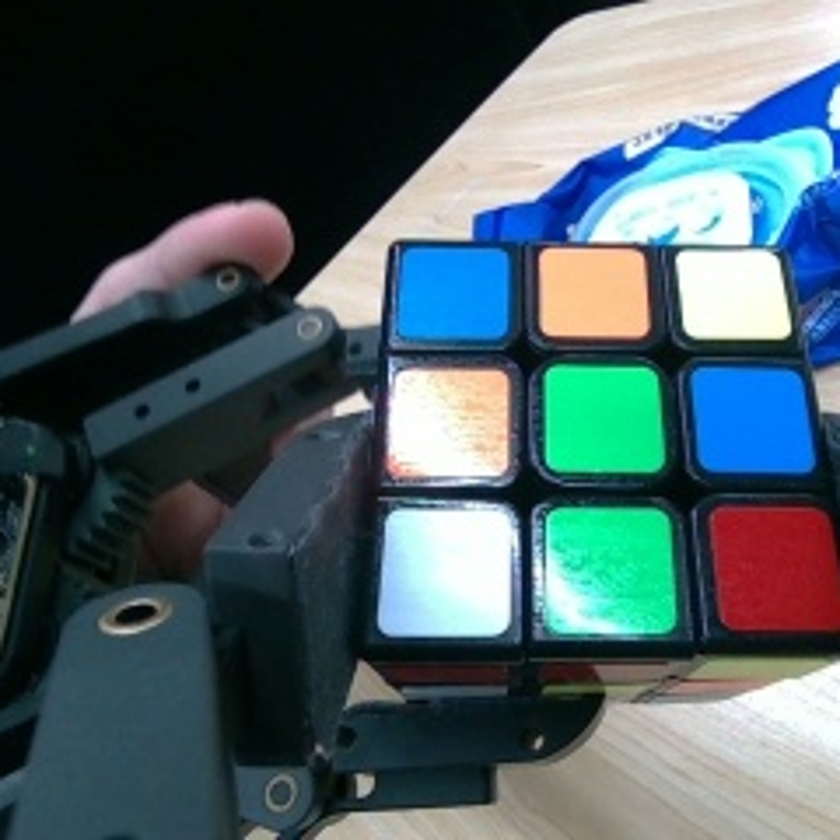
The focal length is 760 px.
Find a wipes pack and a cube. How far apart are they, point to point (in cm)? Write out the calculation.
Wipes pack: at (768, 173), depth ≈ 29.4 cm
Cube: at (596, 435), depth ≈ 9.4 cm
Difference across the image ≈ 12.9 cm
Depth difference = 29.4 − 9.4 = 20.0 cm
Total distance = √(difference across the image² + depth difference²) = √(12.9² + 20.0²) = 23.8 cm
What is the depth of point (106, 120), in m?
0.884
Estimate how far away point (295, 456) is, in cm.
8.4
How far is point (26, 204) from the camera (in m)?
0.845
